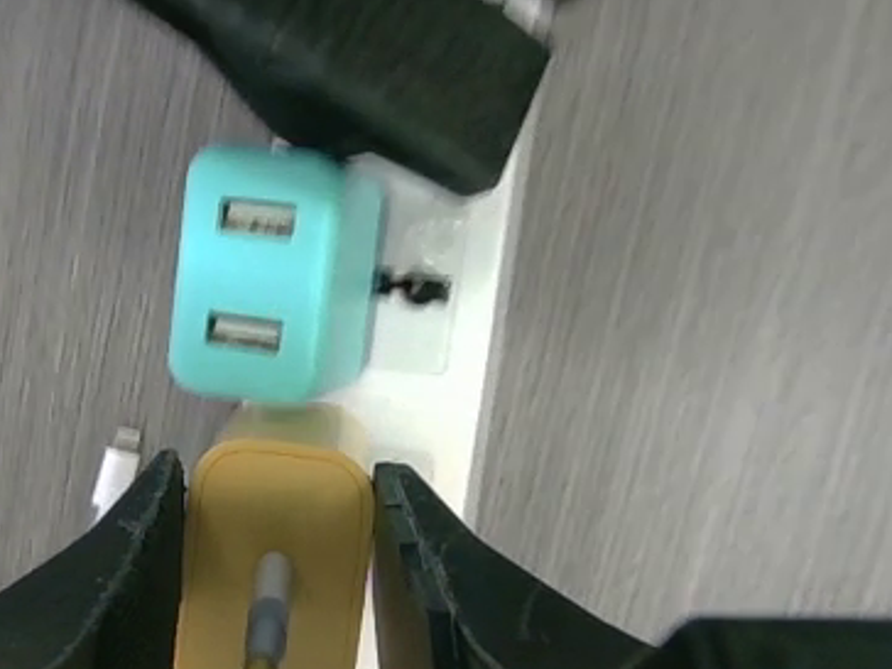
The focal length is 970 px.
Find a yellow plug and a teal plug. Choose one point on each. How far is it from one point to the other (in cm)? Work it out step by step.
Yellow plug: pixel (283, 486), depth: about 13.8 cm
Teal plug: pixel (283, 224), depth: about 14.9 cm
Difference across the image: about 3.9 cm
Depth difference = 14.9 - 13.8 = 1.1 cm
Total distance = sqrt(difference across the image^2 + depth difference^2) = sqrt(3.9^2 + 1.1^2) = 4.1 cm
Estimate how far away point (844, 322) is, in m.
0.196
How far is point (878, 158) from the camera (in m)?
0.192
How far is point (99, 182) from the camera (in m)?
0.238
